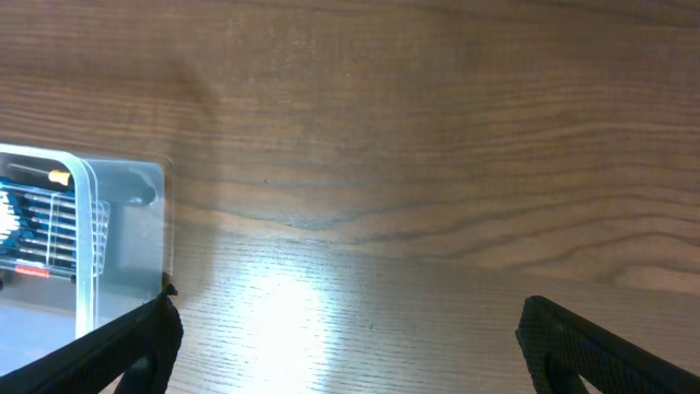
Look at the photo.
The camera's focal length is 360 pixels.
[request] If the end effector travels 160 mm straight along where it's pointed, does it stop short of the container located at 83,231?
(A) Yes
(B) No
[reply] B
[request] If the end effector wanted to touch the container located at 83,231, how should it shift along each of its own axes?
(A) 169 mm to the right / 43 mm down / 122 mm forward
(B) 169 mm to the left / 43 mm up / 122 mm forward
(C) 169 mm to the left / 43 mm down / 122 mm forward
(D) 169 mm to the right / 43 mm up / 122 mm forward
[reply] C
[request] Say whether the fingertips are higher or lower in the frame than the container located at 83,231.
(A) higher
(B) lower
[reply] B
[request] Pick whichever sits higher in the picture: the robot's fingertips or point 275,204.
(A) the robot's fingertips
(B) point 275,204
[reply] B
